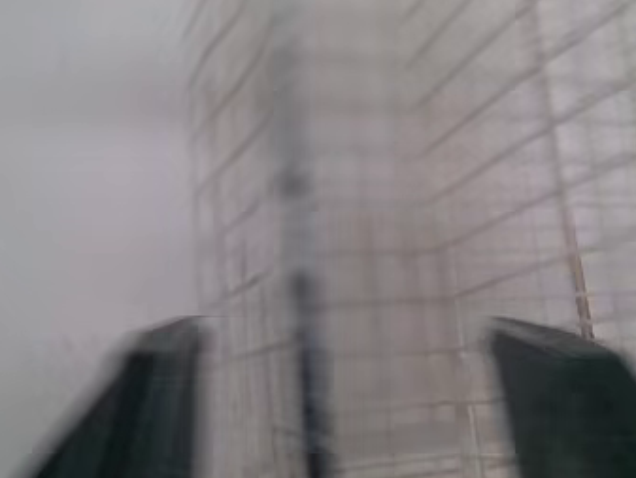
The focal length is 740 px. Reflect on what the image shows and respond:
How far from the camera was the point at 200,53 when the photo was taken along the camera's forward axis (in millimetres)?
177

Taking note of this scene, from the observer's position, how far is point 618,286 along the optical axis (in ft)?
0.667

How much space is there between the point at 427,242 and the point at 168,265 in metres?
0.065

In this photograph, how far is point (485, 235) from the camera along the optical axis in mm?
193

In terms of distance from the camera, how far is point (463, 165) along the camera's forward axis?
19.5cm

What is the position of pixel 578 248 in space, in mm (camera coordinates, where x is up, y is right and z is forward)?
(-3, 69, 201)

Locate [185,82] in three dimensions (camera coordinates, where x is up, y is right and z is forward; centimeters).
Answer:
(3.6, -3.1, 17.4)

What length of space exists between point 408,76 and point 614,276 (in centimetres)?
7.7

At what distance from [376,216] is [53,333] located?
3.18 inches

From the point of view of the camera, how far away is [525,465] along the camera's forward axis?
84 mm

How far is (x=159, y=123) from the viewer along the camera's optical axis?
6.67 inches

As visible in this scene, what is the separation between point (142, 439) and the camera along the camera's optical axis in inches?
2.81

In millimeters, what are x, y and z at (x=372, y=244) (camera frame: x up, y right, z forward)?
(-2, 13, 181)

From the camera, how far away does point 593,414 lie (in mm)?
74

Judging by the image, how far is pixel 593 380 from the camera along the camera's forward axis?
3.08 inches
